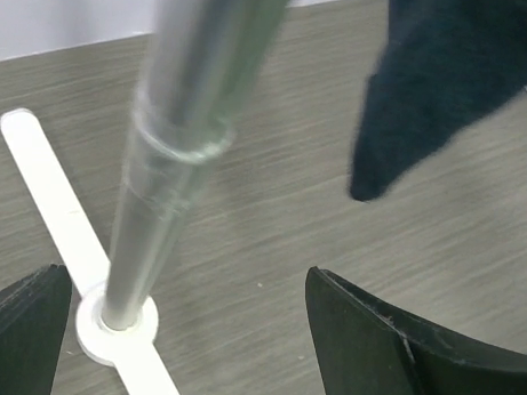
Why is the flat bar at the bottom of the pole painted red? It isn't red; the flat bar at the bottom of the pole is white.
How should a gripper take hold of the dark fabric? Pinch the loose hanging corner gently between the fingers, keeping clear of the pole.
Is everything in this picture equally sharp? No, the whole picture is somewhat soft, and the upper part of the pole and the hanging fabric look especially blurry.
